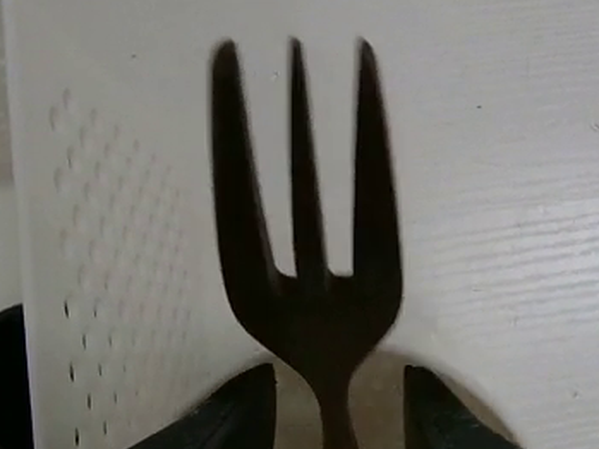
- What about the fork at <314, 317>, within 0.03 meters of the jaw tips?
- Yes.
